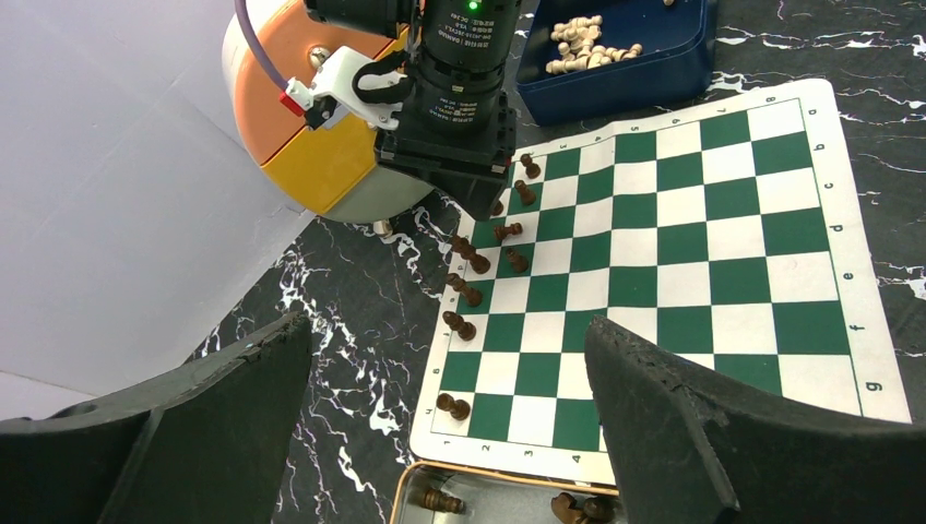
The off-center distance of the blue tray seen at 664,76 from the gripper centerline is 19.4 centimeters to the right.
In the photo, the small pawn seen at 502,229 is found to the right of the gripper.
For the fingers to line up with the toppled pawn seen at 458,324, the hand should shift 0.6 centimeters to the right.
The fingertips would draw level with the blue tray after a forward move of 32.6 centimeters.
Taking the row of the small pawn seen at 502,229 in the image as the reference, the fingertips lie below it.
